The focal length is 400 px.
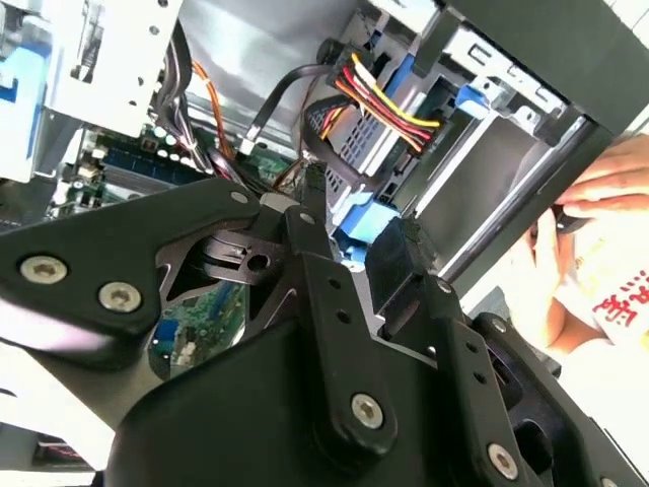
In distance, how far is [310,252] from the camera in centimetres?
10.2

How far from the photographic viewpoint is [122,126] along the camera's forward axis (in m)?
0.162

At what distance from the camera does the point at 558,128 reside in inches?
8.19

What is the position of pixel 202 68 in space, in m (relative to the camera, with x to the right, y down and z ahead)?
(-0.087, -0.125, 0.289)

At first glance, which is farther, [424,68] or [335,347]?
[424,68]

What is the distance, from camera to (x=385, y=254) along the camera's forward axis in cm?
14.4

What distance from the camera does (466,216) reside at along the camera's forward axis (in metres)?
0.277

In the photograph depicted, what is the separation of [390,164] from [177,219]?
0.155 m

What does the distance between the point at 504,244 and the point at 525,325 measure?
0.431m

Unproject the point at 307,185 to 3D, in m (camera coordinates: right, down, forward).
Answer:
(-0.005, -0.019, 0.140)

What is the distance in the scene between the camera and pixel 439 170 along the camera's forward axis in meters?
0.228

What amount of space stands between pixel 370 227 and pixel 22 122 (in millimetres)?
169

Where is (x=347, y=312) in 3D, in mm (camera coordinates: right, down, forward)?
(5, 15, 83)

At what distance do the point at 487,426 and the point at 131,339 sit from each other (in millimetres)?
62

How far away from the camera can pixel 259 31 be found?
29.8 cm

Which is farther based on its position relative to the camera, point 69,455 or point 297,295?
point 69,455

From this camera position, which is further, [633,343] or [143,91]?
[633,343]

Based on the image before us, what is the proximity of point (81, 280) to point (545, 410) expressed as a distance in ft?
0.335

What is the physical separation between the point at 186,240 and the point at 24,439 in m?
0.335

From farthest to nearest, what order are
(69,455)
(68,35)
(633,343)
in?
(633,343) > (69,455) > (68,35)

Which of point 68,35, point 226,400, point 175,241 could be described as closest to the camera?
point 226,400

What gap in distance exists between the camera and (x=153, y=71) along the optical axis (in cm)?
15.3

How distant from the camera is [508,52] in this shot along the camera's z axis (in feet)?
0.557
